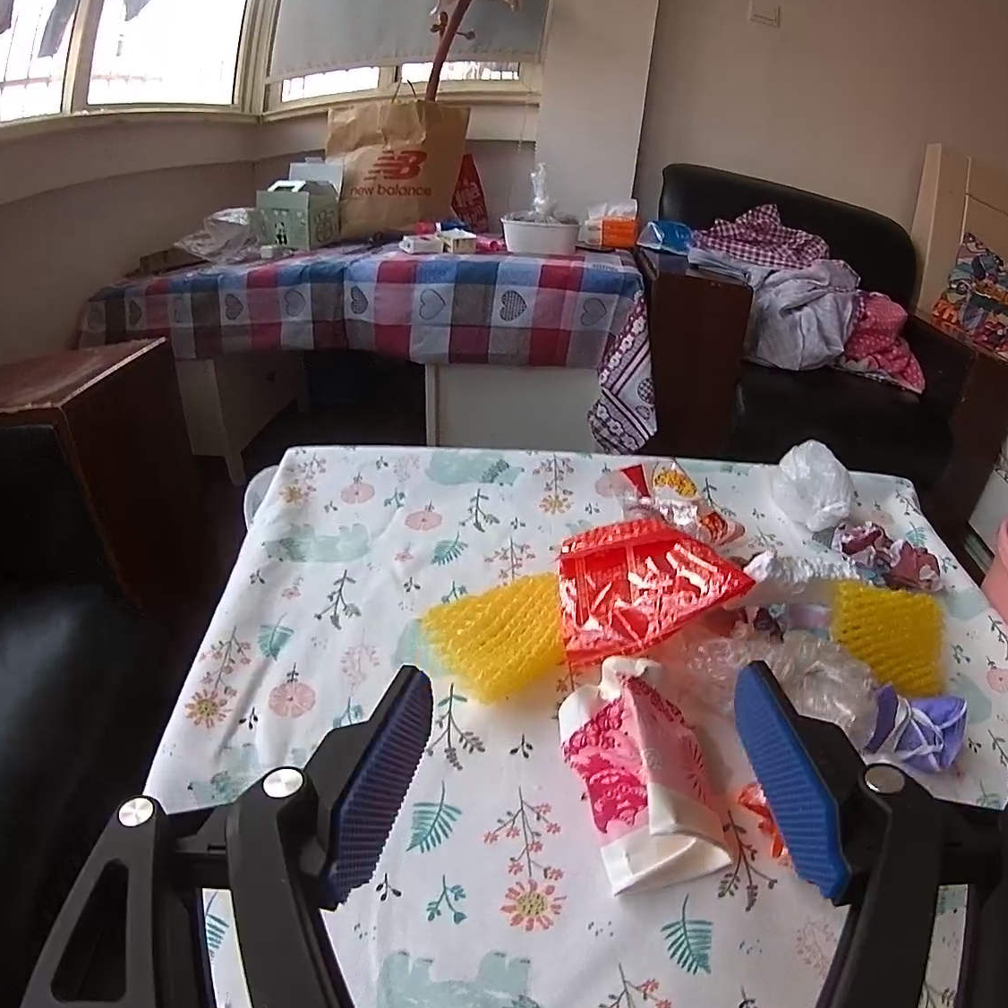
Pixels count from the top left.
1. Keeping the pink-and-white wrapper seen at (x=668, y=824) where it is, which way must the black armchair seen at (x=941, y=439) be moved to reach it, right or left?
left
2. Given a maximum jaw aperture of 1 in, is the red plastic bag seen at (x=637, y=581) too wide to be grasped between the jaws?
yes
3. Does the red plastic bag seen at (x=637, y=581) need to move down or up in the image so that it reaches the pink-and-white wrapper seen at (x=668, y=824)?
down
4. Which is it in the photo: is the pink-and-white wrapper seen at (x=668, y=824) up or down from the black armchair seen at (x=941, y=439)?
down
